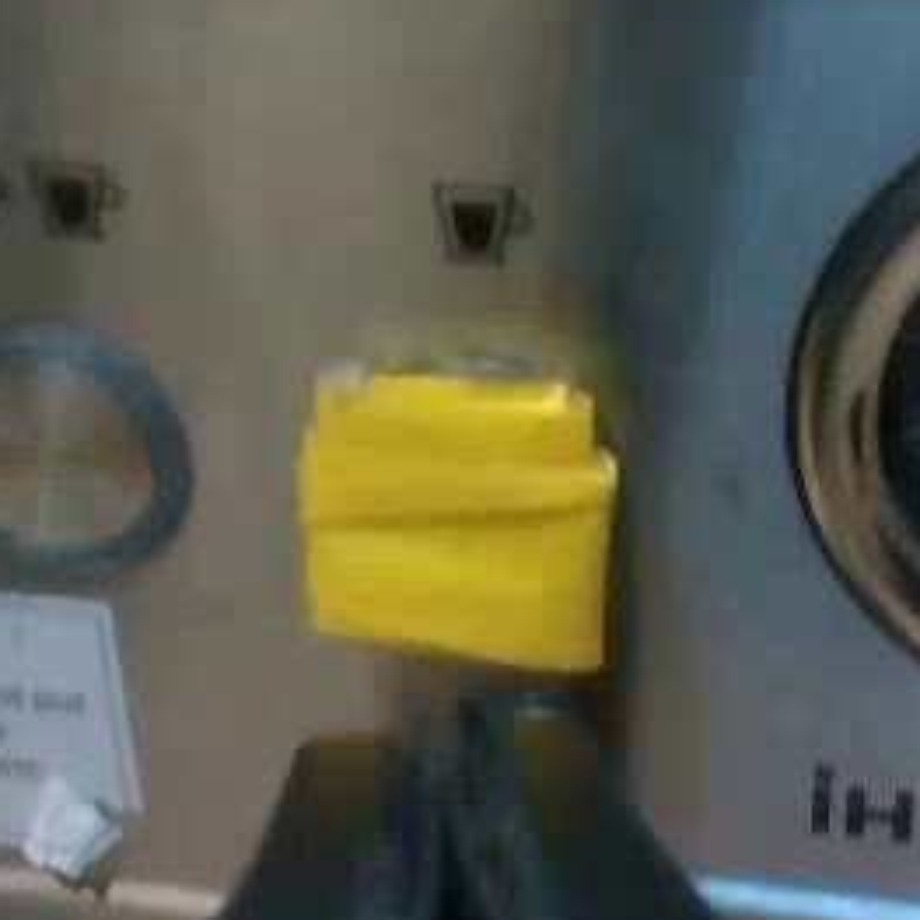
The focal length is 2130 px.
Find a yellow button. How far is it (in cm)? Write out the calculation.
Location: (460, 515)
Endpoints: (299, 515), (614, 531)
Span in the image = sqrt((614 - 299)^2 + (531 - 515)^2) = 315 px
Real span ≈ 2.1 cm
Depth = focal length * real span / span in the image = 2130 * 2.1 / 315 = 14.2 cm
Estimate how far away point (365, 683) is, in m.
0.153
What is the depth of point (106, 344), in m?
0.143
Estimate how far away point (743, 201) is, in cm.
12.8
